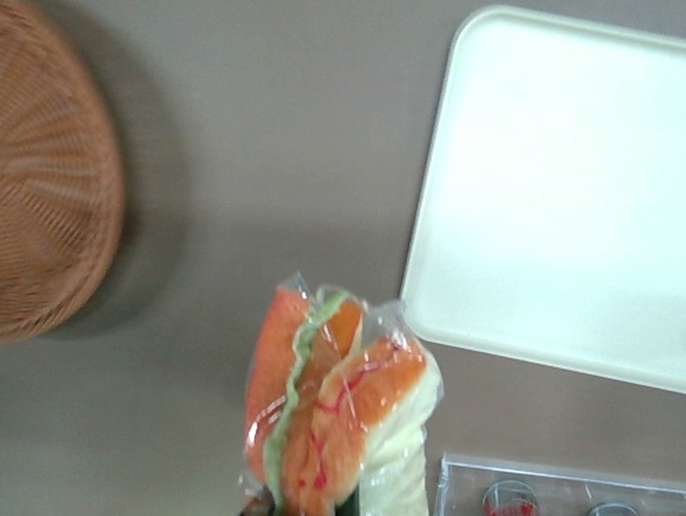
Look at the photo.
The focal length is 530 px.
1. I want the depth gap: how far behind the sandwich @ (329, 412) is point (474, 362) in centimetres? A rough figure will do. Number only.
31
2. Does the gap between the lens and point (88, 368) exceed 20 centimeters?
yes
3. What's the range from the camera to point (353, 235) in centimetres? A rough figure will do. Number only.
45
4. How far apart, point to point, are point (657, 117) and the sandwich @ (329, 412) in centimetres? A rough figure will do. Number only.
38
